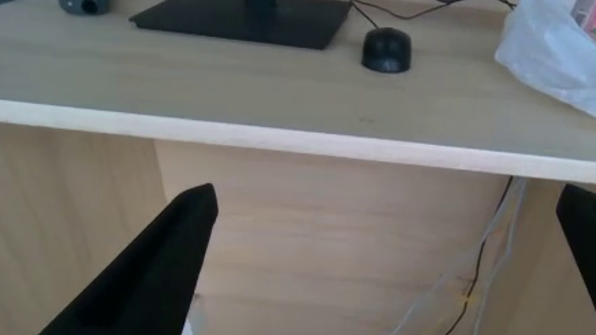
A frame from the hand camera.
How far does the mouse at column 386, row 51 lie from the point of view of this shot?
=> 0.433 meters
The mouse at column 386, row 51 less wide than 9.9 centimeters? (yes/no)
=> yes
